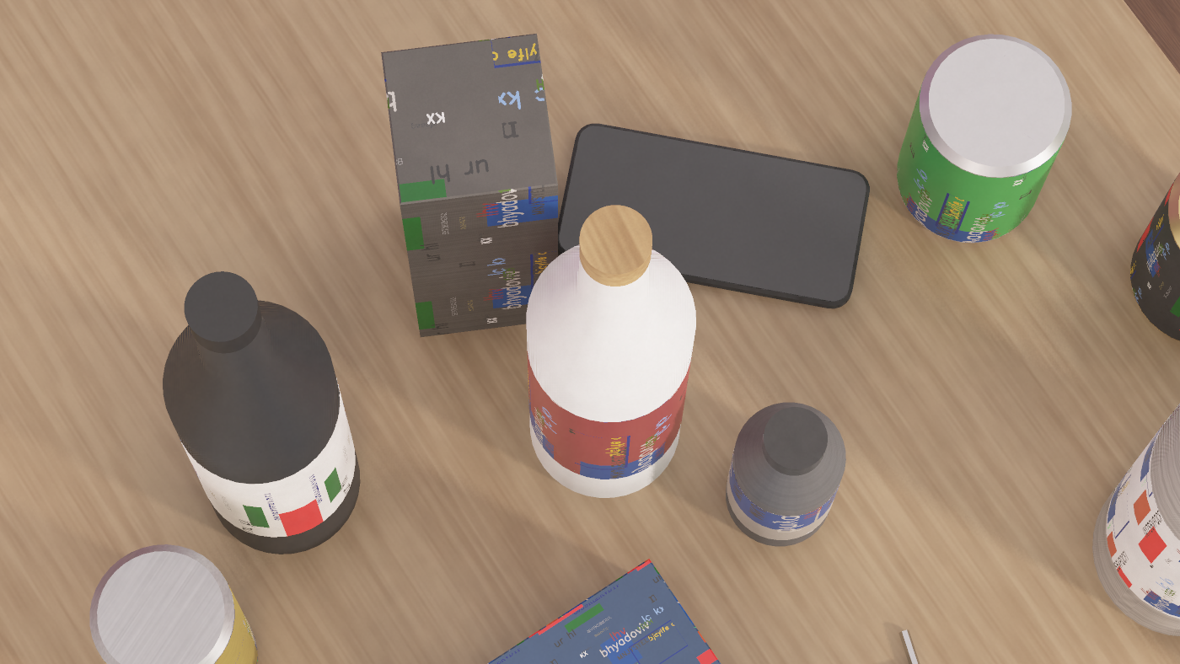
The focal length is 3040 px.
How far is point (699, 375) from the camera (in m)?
1.545
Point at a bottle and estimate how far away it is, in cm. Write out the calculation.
Pixel: (261, 417)
Endpoints: (184, 446), (334, 376)
Span in the image = √((334 - 184)² + (446 - 376)²) = 166 px
Actual span ≈ 7.3 cm
Depth = focal length × actual span / span in the image = 3040 × 7.3 / 166 = 133.7 cm
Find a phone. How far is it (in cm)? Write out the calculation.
Pixel: (725, 211)
Endpoints: (700, 284), (725, 147)
Span in the image = √((725 - 700)² + (284 - 147)²) = 139 px
Actual span ≈ 7.5 cm
Depth = focal length × actual span / span in the image = 3040 × 7.5 / 139 = 164.0 cm
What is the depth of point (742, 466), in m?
1.446
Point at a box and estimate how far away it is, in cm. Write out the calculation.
Pixel: (473, 179)
Endpoints: (398, 195), (556, 175)
Span in the image = √((556 - 398)² + (195 - 175)²) = 159 px
Actual span ≈ 7.0 cm
Depth = focal length × actual span / span in the image = 3040 × 7.0 / 159 = 133.8 cm
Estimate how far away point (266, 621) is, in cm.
150.7
